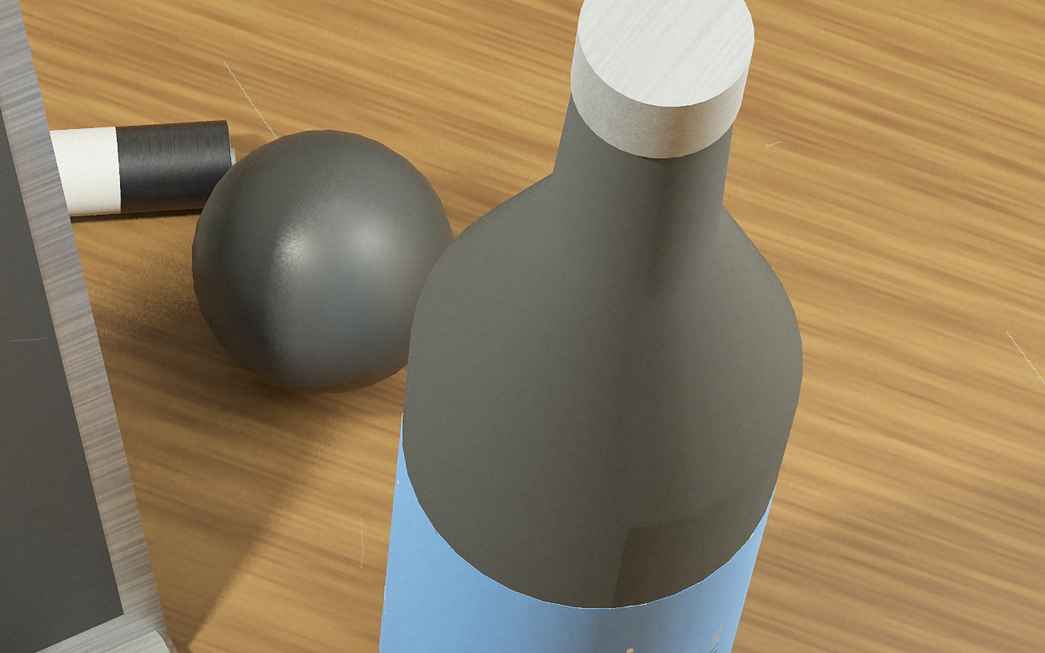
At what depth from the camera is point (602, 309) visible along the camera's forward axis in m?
0.789

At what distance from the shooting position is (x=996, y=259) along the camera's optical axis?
1.070 metres

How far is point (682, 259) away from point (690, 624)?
119 millimetres

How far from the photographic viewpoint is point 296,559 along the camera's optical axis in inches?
40.08

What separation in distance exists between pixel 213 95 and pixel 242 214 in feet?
0.283

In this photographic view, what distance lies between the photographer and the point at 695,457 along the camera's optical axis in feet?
2.672

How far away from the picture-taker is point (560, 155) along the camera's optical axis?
2.528 feet

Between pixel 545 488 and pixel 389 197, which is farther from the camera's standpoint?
pixel 389 197

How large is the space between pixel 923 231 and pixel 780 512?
0.087m

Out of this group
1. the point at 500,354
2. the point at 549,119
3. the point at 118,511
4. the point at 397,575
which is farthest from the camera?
the point at 549,119

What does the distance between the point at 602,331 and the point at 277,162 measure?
0.739ft

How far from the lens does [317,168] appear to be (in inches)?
39.29

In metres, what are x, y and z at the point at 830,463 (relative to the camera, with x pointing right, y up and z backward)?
(0.074, -0.033, -1.040)

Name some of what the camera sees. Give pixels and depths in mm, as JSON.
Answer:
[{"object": "battery", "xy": [141, 166], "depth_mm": 1043}]

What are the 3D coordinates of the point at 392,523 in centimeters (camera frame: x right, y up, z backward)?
(-2.7, -4.1, -90.6)

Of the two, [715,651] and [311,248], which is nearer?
[715,651]

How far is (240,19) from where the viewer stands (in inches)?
42.83

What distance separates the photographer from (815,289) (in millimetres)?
1062
